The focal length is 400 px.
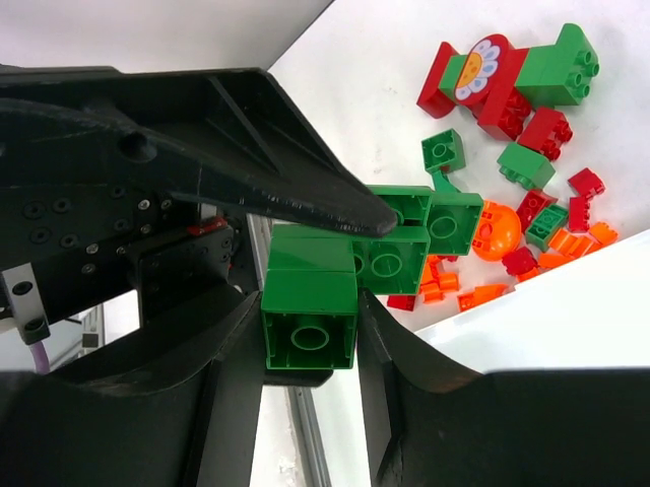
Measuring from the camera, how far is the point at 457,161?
35.5cm

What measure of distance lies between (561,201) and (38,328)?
0.338 m

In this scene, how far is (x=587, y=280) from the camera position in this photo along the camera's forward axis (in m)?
0.280

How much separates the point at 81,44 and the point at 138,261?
1.921 feet

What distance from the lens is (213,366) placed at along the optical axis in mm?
80

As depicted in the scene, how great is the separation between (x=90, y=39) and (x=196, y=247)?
0.570 m

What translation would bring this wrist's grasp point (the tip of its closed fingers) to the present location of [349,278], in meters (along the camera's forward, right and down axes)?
(-0.008, 0.013, -0.008)

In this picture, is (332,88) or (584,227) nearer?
(584,227)

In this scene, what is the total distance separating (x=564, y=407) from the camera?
3.4 centimetres

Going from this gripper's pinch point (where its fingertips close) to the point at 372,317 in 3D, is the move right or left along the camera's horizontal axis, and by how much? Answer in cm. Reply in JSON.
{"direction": "right", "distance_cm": 1.9}

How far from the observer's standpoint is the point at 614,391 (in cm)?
3.5

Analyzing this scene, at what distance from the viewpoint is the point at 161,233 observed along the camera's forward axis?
182 mm

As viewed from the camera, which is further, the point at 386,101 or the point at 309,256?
the point at 386,101

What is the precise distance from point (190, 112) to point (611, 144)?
301mm

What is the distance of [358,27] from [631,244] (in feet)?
1.337

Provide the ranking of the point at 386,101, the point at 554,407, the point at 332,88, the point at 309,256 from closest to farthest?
the point at 554,407, the point at 309,256, the point at 386,101, the point at 332,88

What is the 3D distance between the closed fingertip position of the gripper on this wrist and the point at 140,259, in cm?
7.8

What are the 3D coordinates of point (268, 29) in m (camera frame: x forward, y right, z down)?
(0.645, -0.094, -0.351)

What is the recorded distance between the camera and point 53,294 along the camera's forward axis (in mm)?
160

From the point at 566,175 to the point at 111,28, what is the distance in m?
0.625

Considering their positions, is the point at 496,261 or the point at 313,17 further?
the point at 313,17

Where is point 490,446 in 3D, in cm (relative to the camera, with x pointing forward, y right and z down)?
(3.0, 1.2, 1.5)

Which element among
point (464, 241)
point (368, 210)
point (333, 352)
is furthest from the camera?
point (464, 241)

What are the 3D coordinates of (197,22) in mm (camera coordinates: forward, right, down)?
(604, -197, -340)

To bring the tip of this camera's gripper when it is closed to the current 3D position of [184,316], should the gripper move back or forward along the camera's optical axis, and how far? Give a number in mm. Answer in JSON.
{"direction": "forward", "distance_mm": 45}

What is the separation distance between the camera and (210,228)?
19.5 cm

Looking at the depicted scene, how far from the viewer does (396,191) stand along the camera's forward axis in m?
0.158
